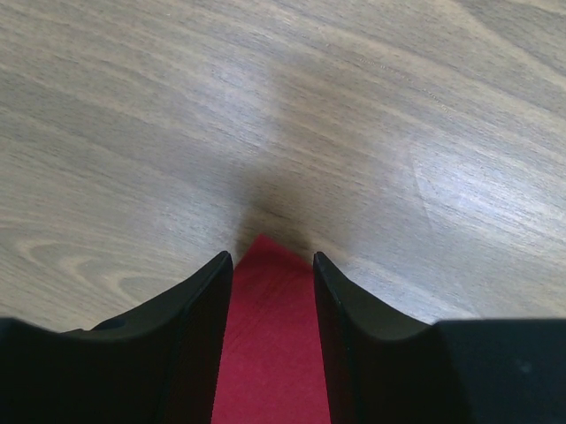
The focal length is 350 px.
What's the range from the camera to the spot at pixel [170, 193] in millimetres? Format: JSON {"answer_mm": 154}
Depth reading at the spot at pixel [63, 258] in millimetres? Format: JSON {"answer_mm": 166}
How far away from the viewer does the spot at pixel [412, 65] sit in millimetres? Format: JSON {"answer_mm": 134}
